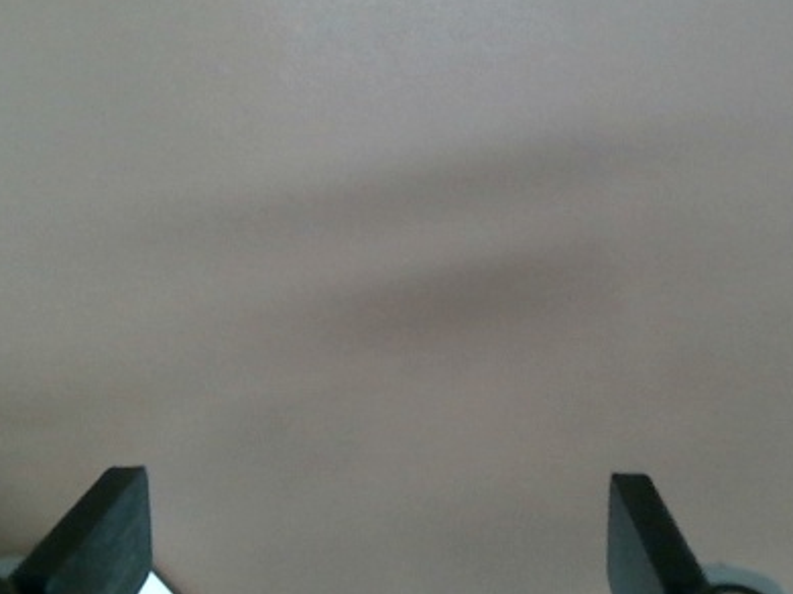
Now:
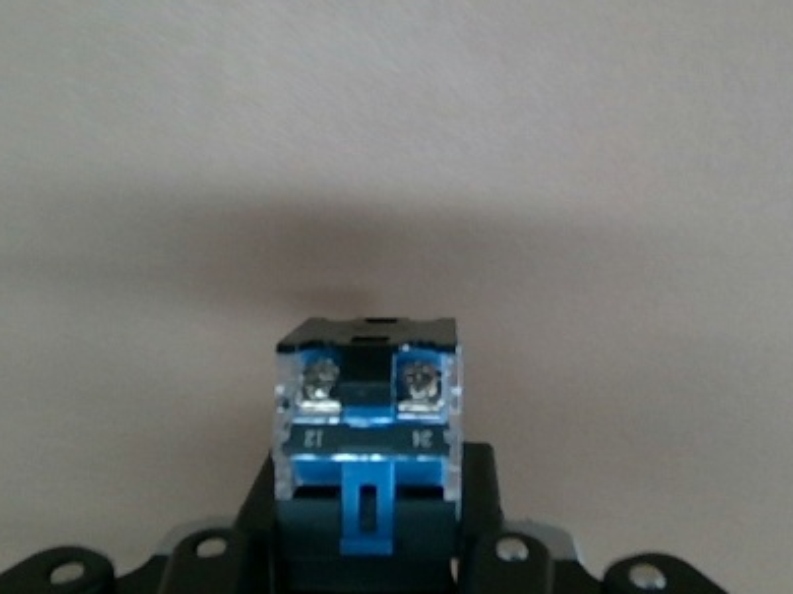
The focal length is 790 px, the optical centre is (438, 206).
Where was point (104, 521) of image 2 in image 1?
[583, 186]
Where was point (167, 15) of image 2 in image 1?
out of view
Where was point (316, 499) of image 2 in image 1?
moved
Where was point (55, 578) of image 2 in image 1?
on the gripper
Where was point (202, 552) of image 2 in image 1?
on the gripper
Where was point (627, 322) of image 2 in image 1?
out of view
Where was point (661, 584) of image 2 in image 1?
on the gripper
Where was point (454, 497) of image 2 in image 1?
moved
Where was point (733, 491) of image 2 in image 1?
out of view
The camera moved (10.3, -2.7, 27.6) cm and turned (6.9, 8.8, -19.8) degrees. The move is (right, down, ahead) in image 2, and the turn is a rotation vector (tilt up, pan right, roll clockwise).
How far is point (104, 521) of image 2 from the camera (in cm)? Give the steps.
Match in image 1: (583, 186)
Lens distortion: small
With the camera's turn undone = (583, 186) rotated by (-6.9, -8.8, 19.8) degrees = (445, 309)
Parallax in x = 445 - 104 = 341 px
Pixels from centre = 445 - 438 = 7 px
Depth = (focal length * move right - pixels from centre * move ahead) / parallax = (790 * 10.3 - 7 * 27.6) / 341 = (8137 - 193.2) / 341 = 7943.8 / 341 = 23.3 cm
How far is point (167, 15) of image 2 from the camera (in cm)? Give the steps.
Match in image 1: out of view, so can't triangulate
Depth by eye ~ 22.2 cm
